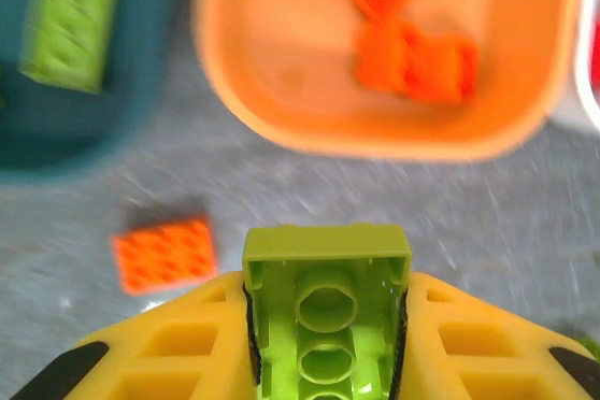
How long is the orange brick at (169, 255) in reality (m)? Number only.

0.051

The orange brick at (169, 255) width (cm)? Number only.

3.4

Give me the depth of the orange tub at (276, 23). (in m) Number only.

0.234

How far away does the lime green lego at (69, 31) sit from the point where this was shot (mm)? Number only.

213

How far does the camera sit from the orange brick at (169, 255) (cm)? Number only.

22.5

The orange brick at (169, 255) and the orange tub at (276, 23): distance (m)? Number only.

0.139

